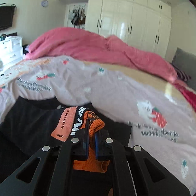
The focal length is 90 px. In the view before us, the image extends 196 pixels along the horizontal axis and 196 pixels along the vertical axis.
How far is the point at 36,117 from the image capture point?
22.1cm

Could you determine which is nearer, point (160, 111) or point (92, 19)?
point (160, 111)

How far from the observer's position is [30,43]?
1.425 metres

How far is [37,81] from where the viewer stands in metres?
0.385

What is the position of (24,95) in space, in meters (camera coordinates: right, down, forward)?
(-0.307, -0.011, 0.297)

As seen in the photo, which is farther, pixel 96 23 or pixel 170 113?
pixel 96 23

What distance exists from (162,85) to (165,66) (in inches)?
12.25

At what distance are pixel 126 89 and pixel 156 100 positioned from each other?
0.582 feet

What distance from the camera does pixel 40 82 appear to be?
38.1 cm

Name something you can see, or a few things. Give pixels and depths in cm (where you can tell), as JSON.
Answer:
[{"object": "orange label", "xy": [65, 123]}, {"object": "black garment", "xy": [32, 120], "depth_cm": 20.6}, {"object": "bed", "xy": [107, 93], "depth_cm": 40.7}]

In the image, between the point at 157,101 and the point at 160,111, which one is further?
the point at 157,101

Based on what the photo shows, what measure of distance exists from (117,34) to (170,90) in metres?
2.072

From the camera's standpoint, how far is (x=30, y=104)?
0.256m

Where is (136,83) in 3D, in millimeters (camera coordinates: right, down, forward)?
(221, -81, 500)

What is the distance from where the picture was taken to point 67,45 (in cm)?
78.8

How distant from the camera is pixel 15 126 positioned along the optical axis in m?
0.172

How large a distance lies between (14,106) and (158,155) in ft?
1.629

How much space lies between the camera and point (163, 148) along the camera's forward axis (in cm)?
20.9
